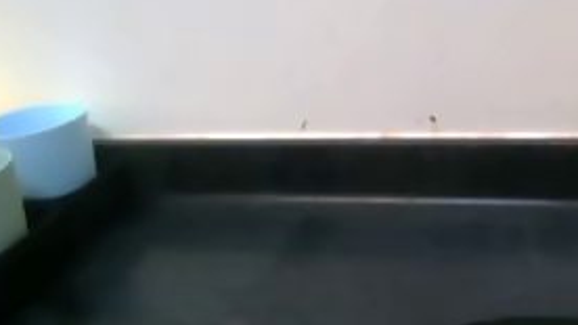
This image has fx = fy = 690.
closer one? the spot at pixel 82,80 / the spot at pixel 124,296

The spot at pixel 124,296.

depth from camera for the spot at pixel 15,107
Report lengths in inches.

Approximately 25.0 inches.

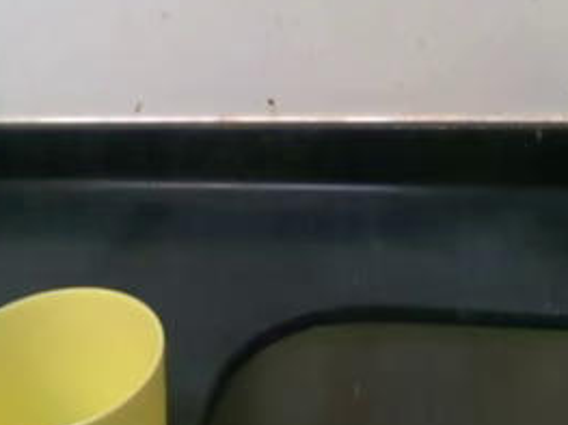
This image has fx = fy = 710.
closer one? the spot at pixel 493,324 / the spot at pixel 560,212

The spot at pixel 493,324.

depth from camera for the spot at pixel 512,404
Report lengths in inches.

Approximately 12.9 inches.

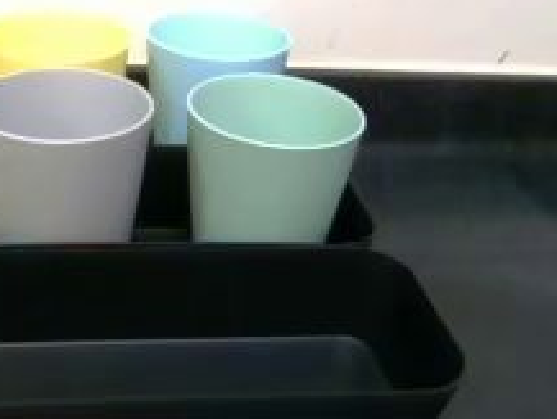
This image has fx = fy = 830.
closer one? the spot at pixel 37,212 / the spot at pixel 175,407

The spot at pixel 175,407.

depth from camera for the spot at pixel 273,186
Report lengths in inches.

Approximately 14.2 inches.

